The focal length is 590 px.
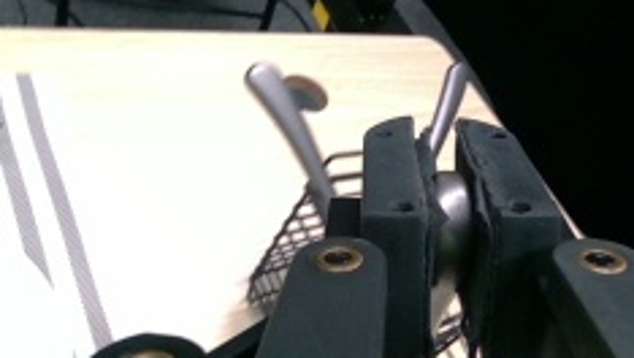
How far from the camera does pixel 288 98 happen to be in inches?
11.95

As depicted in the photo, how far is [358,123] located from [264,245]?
18.4 centimetres

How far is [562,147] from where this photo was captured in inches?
55.39

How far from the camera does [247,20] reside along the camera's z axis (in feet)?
5.404

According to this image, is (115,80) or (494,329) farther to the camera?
(115,80)

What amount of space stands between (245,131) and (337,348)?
46.9 centimetres

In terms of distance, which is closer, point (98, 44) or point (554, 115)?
point (98, 44)

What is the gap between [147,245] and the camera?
0.422m

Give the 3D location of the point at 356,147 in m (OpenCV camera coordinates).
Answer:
(0.039, -0.030, 0.560)

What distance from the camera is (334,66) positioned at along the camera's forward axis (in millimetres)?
627

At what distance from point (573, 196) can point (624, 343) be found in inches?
57.06

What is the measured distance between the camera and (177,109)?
1.658ft

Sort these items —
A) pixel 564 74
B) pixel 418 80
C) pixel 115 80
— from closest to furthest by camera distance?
pixel 115 80 < pixel 418 80 < pixel 564 74

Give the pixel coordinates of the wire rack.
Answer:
(288, 234)

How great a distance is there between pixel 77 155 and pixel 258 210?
0.445 feet

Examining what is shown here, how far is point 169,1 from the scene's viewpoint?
1.573 m

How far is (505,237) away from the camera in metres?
0.078

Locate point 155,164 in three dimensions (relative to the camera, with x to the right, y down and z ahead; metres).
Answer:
(-0.121, -0.012, 0.465)
